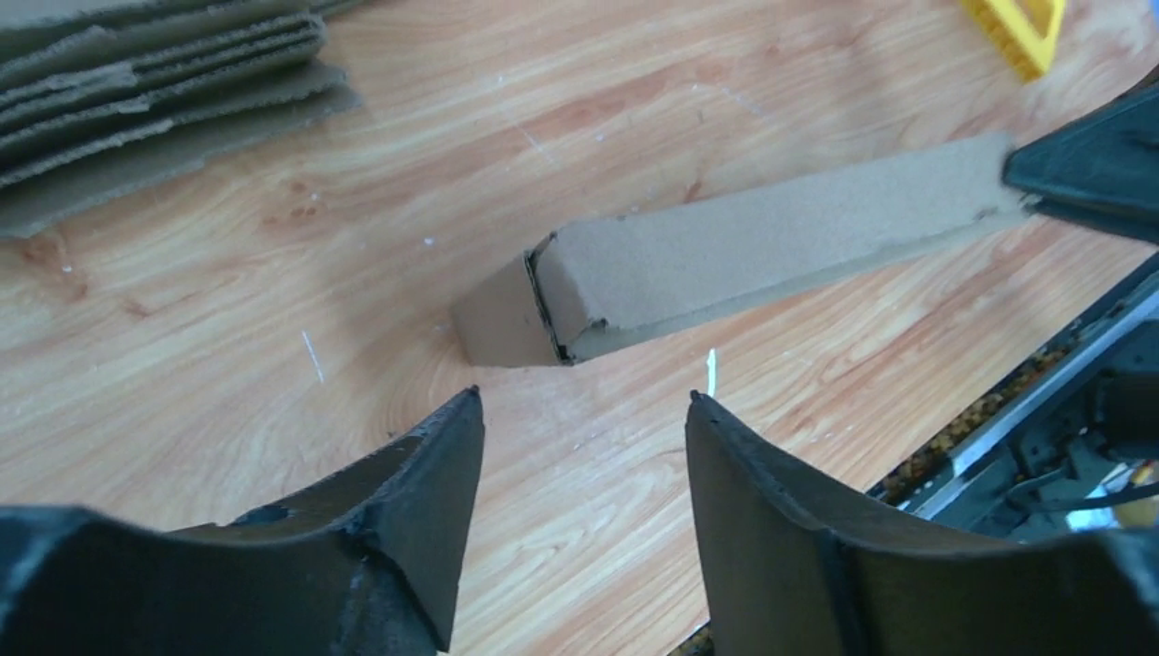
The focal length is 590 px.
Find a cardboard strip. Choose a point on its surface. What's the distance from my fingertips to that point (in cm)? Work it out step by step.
Where the fingertips would meet: pixel (584, 402), depth ≈ 14.9 cm
Cardboard strip: pixel (637, 276), depth ≈ 15.2 cm
Ahead = object depth − fingertip depth = 15.2 − 14.9 = 0.3 cm
Right of the fingertips ≈ 1.4 cm
Down from the fingertips ≈ -3.2 cm
Total distance = √(ahead² + right² + down²) = √(0.3² + 1.4² + (-3.2)²) = 3.5 cm
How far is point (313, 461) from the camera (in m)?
0.247
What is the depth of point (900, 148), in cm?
38.2
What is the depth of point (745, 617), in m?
0.093
